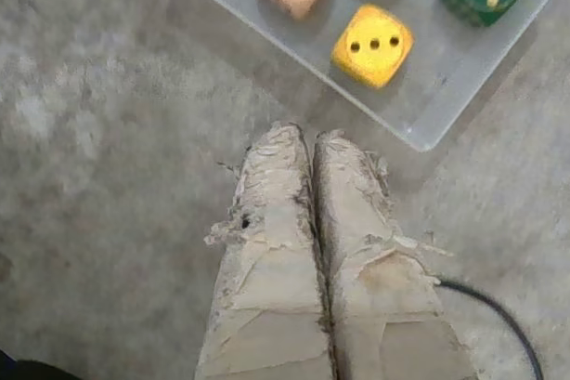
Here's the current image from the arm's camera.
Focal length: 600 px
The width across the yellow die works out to 2.0 in.
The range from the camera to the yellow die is 18.1 in.
